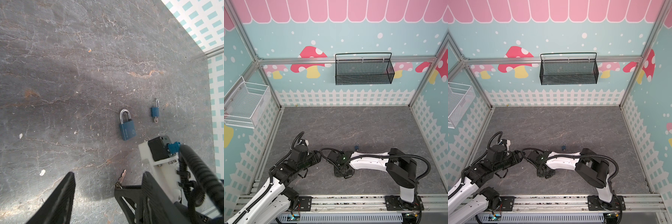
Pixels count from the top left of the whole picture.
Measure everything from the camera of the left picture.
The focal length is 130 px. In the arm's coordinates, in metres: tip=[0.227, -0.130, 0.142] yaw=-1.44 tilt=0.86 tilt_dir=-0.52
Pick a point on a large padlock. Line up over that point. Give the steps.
Large padlock: pixel (127, 129)
Where the gripper would land: (58, 155)
Error right in the image ≈ 0.139 m
Error up in the image ≈ 0.040 m
Image right, in the arm's axes = (cos(yaw), sin(yaw)) = (cos(-1.44), sin(-1.44)) = (0.130, -0.991)
Image up, in the arm's axes = (-sin(yaw), cos(yaw)) = (0.991, 0.130)
Move = error right × image right + error up × image up = 0.139 × (0.130, -0.991) + 0.040 × (0.991, 0.130) = (0.058, -0.133) m
New position = tip + move = (0.227, -0.130) + (0.058, -0.133) = (0.285, -0.263) m
Length of the move = √(0.058² + (-0.133)²) = 0.145 m
Lined up to begin with (within 0.02 m)? 0.145 ≥ 0.02, so no
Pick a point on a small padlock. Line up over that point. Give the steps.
Small padlock: pixel (155, 112)
Where the gripper would land: (58, 155)
Error right in the image ≈ 0.254 m
Error up in the image ≈ 0.085 m
Image right, in the arm's axes = (cos(yaw), sin(yaw)) = (cos(-1.44), sin(-1.44)) = (0.130, -0.991)
Image up, in the arm's axes = (-sin(yaw), cos(yaw)) = (0.991, 0.130)
Move = error right × image right + error up × image up = 0.254 × (0.130, -0.991) + 0.085 × (0.991, 0.130) = (0.117, -0.241) m
New position = tip + move = (0.227, -0.130) + (0.117, -0.241) = (0.344, -0.371) m
Length of the move = √(0.117² + (-0.241)²) = 0.268 m
Lined up to begin with (within 0.02 m)? 0.268 ≥ 0.02, so no
